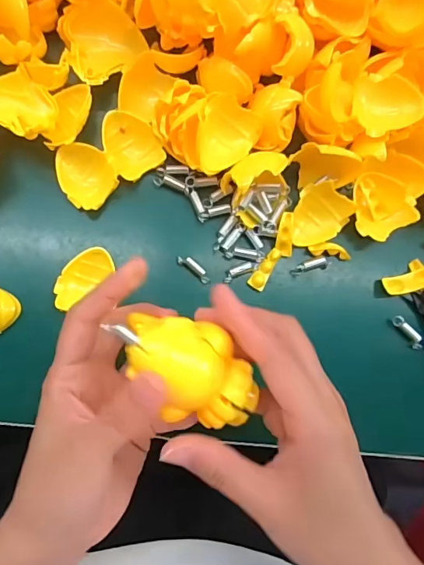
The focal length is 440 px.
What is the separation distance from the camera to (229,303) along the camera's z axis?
20.4cm

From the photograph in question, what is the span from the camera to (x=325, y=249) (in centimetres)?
31.2

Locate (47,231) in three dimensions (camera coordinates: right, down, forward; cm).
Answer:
(-11.0, -3.4, 29.1)

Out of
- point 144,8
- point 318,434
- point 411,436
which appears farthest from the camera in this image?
point 411,436

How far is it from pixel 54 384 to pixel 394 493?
111.4 centimetres

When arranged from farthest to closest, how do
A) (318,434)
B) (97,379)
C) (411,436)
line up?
(411,436)
(97,379)
(318,434)

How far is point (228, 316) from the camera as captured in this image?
20.5 centimetres

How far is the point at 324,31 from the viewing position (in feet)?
0.936

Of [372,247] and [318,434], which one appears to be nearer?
[318,434]

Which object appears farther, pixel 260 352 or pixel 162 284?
pixel 162 284

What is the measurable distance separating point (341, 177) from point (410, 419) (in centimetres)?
17.3

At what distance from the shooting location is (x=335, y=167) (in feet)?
1.015

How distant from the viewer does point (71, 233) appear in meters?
0.295

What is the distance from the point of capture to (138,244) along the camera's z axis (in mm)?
298

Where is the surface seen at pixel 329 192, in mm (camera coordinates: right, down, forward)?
(77, -60, 305)

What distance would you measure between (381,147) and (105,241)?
188mm

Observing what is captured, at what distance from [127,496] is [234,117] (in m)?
0.231

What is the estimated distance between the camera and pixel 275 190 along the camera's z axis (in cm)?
30.2

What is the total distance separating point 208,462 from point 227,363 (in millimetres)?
46

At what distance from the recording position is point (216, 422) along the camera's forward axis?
21.3 centimetres

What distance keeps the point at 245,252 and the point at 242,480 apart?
15.2 centimetres

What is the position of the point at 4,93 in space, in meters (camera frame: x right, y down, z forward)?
(-0.136, -0.123, 0.285)

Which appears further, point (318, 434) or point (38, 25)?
point (38, 25)
